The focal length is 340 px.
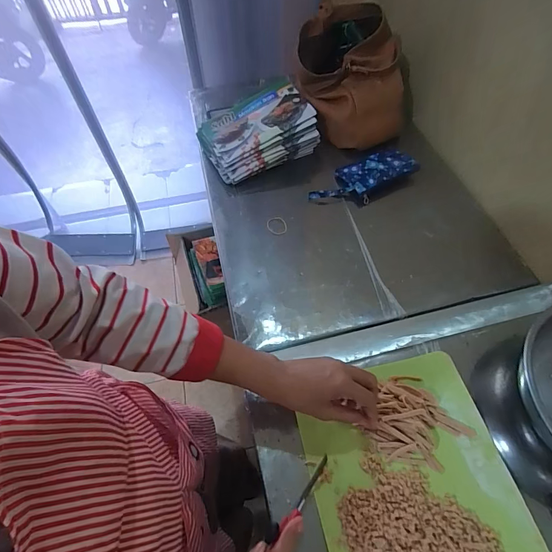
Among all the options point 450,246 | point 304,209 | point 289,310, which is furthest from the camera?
point 304,209

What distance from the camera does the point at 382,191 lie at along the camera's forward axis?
0.85 m

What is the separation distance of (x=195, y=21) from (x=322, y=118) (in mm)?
911

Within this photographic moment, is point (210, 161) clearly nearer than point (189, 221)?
Yes

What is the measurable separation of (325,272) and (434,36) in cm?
94.3

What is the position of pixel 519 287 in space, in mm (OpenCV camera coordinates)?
(467, 23, 661)

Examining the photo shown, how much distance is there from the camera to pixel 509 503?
1.351ft

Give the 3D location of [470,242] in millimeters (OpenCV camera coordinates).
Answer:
(413, -71, 731)

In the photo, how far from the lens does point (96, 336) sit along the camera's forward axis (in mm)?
329

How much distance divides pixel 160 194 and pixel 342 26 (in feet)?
4.61

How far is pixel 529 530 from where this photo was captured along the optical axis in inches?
15.68

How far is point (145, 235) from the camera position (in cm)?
168.7

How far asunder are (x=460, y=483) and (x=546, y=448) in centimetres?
16.1

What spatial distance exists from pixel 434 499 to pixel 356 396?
0.17 m

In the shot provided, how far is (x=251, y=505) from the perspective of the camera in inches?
41.78

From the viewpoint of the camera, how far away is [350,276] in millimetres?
700

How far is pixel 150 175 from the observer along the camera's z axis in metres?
2.00

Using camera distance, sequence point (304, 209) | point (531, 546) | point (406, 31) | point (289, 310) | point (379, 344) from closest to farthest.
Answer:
1. point (531, 546)
2. point (379, 344)
3. point (289, 310)
4. point (304, 209)
5. point (406, 31)

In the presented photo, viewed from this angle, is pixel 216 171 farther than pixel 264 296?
Yes

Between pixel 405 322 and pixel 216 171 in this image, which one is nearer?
pixel 405 322

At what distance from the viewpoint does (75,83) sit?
1.25 m

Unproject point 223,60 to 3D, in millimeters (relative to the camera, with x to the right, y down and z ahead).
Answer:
(-231, -939, 1499)

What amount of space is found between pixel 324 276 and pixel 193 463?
0.41m
